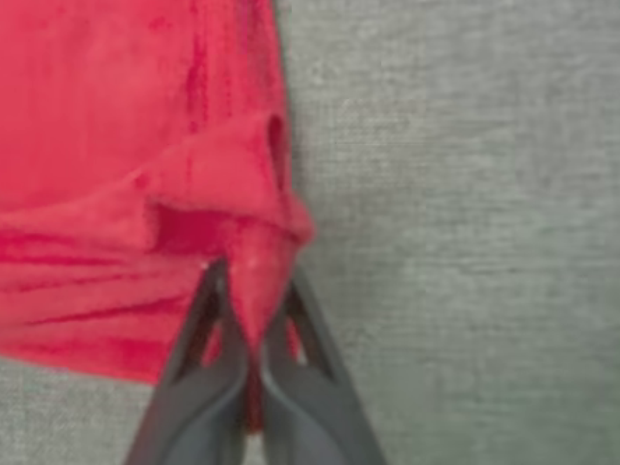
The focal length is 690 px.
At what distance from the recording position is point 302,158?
0.138 meters

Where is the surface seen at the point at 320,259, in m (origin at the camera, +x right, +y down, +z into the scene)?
(0.002, 0.005, 0.135)

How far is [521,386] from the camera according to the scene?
12.6 cm

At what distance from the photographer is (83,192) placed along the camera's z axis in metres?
0.141

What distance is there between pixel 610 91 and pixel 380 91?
42 millimetres

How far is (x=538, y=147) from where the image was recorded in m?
0.132

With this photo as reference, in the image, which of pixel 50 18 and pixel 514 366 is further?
pixel 50 18

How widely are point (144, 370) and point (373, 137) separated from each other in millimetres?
66

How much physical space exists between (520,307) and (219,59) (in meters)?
0.077

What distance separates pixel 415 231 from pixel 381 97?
2.8 centimetres

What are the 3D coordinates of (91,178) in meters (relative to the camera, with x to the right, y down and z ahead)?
(-0.047, -0.012, 0.142)

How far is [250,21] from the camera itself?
0.465 feet

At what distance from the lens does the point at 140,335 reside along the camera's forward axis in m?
0.136

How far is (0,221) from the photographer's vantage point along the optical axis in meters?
0.139

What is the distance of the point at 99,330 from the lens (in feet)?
0.454

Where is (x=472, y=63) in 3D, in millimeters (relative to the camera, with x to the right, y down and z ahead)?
(31, -33, 136)

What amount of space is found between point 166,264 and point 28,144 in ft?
0.152

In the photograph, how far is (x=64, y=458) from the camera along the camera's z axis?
138 millimetres

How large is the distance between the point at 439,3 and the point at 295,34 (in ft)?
0.097
